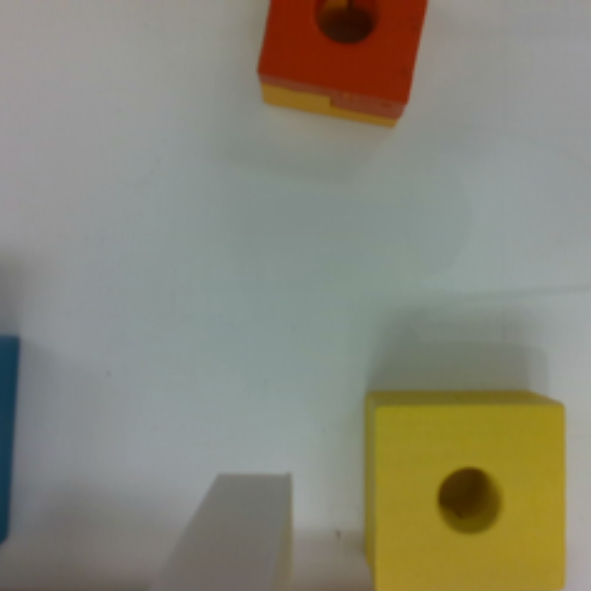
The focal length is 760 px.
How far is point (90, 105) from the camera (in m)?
0.227
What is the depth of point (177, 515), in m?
0.228
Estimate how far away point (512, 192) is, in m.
0.231
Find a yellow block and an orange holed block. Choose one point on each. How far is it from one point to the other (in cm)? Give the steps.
Yellow block: pixel (468, 465), depth: about 20.1 cm
Orange holed block: pixel (348, 53), depth: about 19.9 cm
Gap in the image plane: about 11.3 cm
Depth gap = 20.1 - 19.9 = 0.2 cm
Distance = sqrt(gap in the image plane^2 + depth gap^2) = sqrt(11.3^2 + 0.2^2) = 11.3 cm
